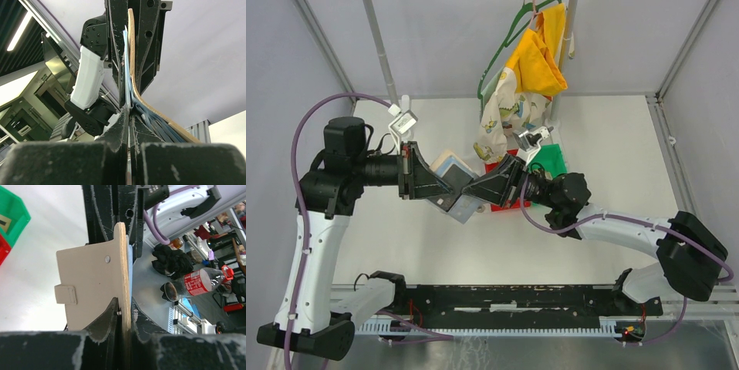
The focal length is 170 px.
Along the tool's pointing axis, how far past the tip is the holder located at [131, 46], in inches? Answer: 2.4 inches
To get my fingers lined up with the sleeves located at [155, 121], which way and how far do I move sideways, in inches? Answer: 0.8 inches to the right
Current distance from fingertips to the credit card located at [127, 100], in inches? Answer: 0.4 inches
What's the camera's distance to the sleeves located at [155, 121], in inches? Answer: 4.7 inches
